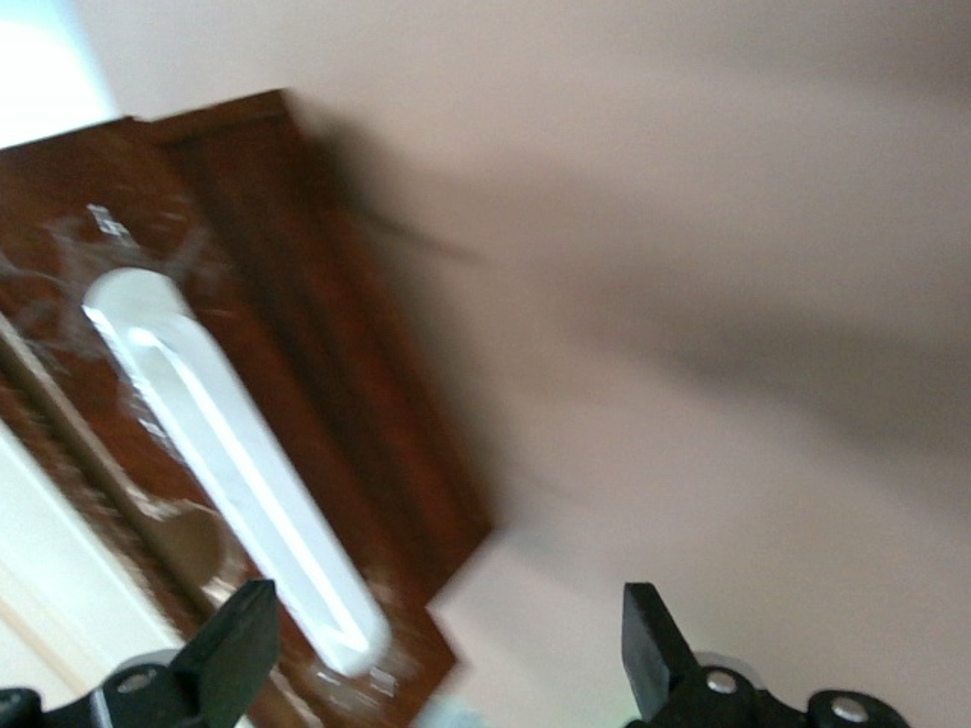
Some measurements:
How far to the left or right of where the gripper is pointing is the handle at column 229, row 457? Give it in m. 0.105 m to the left
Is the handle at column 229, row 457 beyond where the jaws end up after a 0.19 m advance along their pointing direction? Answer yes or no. no
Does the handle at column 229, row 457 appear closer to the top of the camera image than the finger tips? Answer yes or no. yes
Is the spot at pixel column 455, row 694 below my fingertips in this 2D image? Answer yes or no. yes
